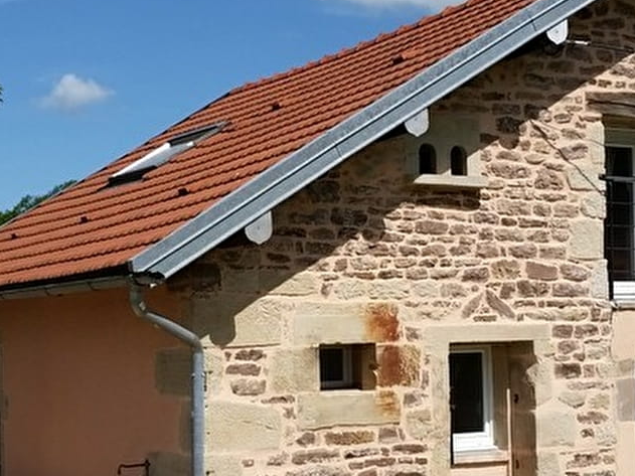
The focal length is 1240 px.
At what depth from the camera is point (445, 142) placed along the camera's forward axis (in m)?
9.74

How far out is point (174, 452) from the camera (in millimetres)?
8756

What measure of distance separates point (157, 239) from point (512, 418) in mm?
3506

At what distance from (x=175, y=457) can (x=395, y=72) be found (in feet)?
11.4

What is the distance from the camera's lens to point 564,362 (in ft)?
33.3

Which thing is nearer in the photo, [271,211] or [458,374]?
[271,211]

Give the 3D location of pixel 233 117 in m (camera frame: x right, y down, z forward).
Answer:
(-0.82, -1.18, 12.22)

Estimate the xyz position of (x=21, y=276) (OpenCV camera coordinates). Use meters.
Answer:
(-2.45, 0.32, 10.21)

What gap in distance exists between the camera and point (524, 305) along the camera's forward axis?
1003 cm

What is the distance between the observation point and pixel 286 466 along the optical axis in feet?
29.0

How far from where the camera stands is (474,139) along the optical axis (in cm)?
989

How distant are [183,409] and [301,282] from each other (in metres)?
1.27

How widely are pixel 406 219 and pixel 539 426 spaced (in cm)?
201

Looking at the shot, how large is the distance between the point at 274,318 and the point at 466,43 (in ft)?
8.19

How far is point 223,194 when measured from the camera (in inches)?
340

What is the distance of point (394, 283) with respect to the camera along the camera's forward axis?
9.44m

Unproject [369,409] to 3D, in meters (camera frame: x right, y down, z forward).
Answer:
(0.39, 1.27, 9.19)

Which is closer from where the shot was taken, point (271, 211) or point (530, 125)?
point (271, 211)

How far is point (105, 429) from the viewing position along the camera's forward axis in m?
9.95

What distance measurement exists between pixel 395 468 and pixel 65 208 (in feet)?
17.1
